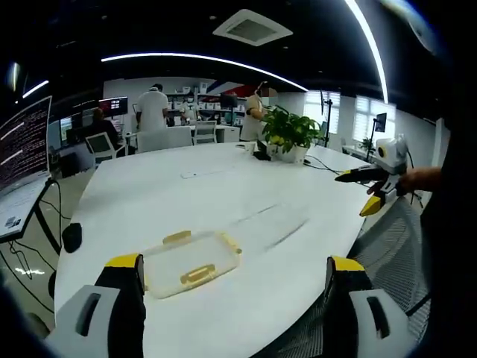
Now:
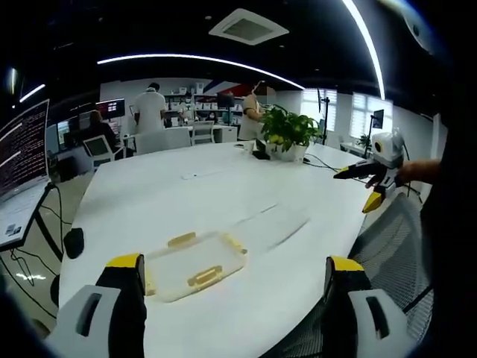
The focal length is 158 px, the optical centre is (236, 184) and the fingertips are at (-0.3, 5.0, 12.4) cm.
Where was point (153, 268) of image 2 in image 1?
[148, 265]
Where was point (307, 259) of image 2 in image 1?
[305, 259]
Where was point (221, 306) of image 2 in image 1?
[213, 304]
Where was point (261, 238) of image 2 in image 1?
[257, 238]
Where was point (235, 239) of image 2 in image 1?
[230, 238]
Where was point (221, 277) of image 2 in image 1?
[214, 275]
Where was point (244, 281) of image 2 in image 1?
[240, 280]
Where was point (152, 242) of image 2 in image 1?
[148, 240]
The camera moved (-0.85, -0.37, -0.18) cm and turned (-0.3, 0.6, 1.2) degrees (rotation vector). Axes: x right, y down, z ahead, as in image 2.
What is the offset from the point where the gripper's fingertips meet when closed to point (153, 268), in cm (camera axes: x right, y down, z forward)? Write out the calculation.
Match in image 1: (148, 265)
Lens distortion: too large to triangulate
Depth by eye ≈ 22.6 cm
Right of the camera ≈ -14.8 cm
Down from the camera ≈ 15.2 cm
From the fingertips = (right, down, depth) − fingertips = (-14.8, 15.2, 22.6) − (-0.3, 5.0, 12.4) = (-14.5, 10.2, 10.2) cm
Between the fingers? no
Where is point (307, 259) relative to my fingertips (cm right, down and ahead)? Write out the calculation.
Match in image 1: (305, 259)
Lens distortion: too large to triangulate
Depth by eye ≈ 26.7 cm
Right of the camera ≈ 14.3 cm
Down from the camera ≈ 15.0 cm
From the fingertips = (right, down, depth) − fingertips = (14.3, 15.0, 26.7) − (-0.3, 5.0, 12.4) = (14.6, 10.0, 14.3) cm
Between the fingers? no
